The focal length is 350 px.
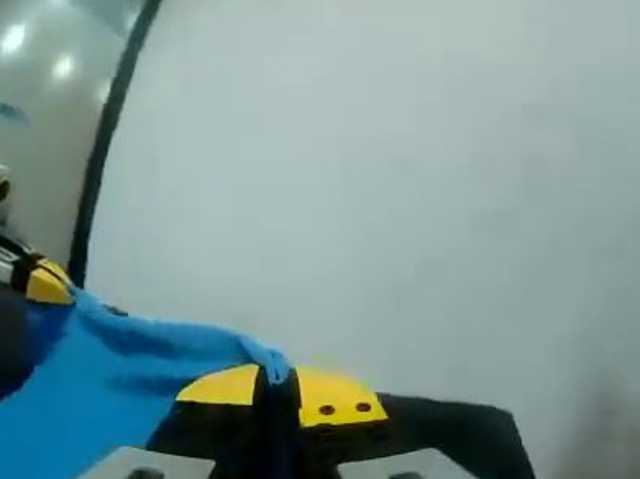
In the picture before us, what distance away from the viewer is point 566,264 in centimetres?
52.2

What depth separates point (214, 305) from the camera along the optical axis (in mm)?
790

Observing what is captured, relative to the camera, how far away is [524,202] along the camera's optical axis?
566mm

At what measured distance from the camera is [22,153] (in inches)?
29.68

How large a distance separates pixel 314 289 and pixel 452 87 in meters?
0.510

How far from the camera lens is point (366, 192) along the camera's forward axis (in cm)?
68.6

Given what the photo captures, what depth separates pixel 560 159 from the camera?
540 millimetres

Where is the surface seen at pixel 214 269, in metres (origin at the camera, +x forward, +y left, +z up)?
(0.799, 0.251, -0.075)

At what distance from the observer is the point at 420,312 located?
0.623 meters

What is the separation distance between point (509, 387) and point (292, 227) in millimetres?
556

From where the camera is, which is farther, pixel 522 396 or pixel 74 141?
pixel 74 141

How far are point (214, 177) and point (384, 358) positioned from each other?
58.3cm

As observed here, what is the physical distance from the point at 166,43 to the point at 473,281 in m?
1.196

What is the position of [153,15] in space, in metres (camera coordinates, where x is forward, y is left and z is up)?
(1.065, 0.659, 0.901)

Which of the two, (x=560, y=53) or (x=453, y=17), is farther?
(x=453, y=17)

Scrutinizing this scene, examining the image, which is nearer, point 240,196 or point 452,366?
point 452,366

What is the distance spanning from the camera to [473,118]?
0.616 meters
